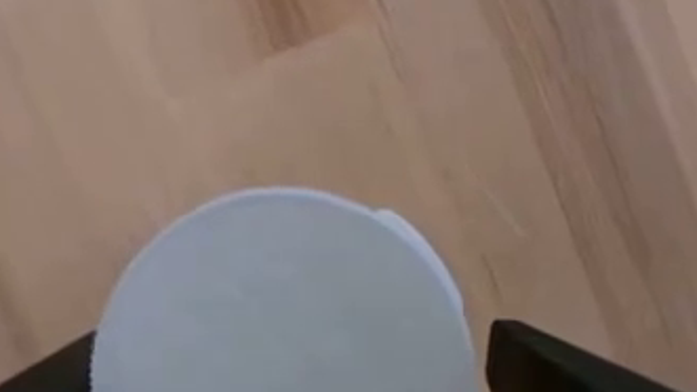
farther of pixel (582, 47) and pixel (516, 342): Pixel (582, 47)
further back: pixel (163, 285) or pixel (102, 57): Pixel (102, 57)
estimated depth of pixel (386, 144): 145 millimetres
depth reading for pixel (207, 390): 75 millimetres
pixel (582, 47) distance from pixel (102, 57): 100 millimetres
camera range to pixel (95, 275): 140 millimetres
